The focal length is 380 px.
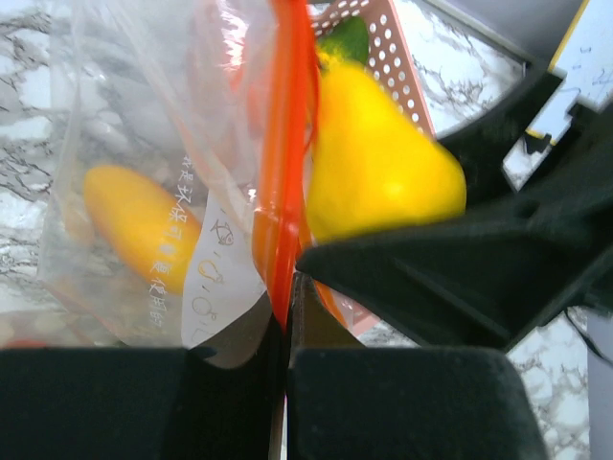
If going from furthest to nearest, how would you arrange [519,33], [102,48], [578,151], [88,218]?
[519,33]
[102,48]
[88,218]
[578,151]

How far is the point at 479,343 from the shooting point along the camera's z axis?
0.459ft

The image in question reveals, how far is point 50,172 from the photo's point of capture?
0.289m

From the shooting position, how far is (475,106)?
22.15 inches

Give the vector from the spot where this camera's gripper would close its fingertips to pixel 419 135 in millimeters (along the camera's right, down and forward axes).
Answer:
(51, -58, 2)

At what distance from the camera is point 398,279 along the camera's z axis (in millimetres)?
143

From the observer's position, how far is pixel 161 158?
31.1cm

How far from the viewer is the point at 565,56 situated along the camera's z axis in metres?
0.541

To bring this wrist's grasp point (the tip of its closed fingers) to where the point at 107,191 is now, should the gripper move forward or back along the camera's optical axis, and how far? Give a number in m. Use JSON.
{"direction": "forward", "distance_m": 0.131}

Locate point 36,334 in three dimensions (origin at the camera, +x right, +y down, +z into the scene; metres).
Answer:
(-0.205, 0.075, 0.278)

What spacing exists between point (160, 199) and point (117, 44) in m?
0.152

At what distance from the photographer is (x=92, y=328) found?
0.951 ft

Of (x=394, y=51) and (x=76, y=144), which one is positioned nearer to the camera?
(x=76, y=144)

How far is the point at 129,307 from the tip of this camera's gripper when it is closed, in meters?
0.193

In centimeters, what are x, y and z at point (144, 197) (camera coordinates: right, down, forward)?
(-12.1, -2.7, 27.4)

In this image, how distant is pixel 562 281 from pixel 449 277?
0.113 ft

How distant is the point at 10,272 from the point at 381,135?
286 millimetres

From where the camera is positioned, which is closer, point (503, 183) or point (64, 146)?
point (503, 183)

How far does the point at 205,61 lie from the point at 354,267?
0.268 meters

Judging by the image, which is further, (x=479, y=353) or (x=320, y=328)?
(x=320, y=328)

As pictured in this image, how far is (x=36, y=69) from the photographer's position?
0.950 feet

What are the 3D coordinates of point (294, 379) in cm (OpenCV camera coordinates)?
(-0.1, 1.2, 3.2)

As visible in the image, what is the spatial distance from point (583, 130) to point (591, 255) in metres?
0.076

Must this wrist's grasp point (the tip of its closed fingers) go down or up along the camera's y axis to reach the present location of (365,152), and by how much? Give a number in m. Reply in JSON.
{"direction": "up", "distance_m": 0.050}

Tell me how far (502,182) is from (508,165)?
457mm

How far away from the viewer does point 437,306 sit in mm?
145

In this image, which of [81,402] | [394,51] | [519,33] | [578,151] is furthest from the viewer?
[519,33]
